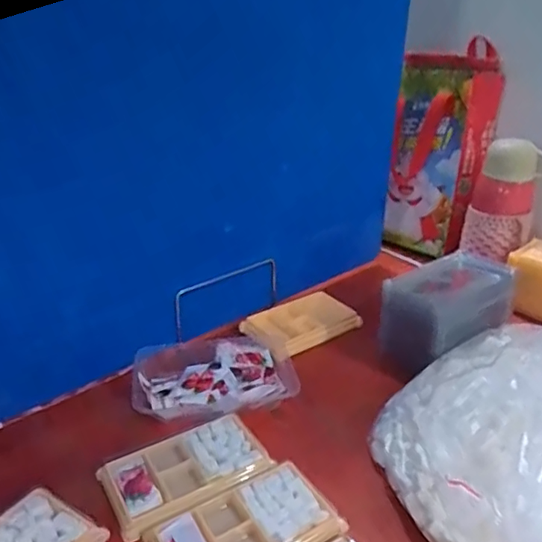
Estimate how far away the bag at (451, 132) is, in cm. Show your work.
Endpoints: (472, 38), (437, 257)
Physical size ≈ 35.5 cm
Apparent size = √((472 - 437)² + (257 - 38)²) = 222 px
Focal length ≈ 540 px
Distance from the camera = focal length · physical size / apparent size = 540 · 35.5 / 222 = 86.4 cm
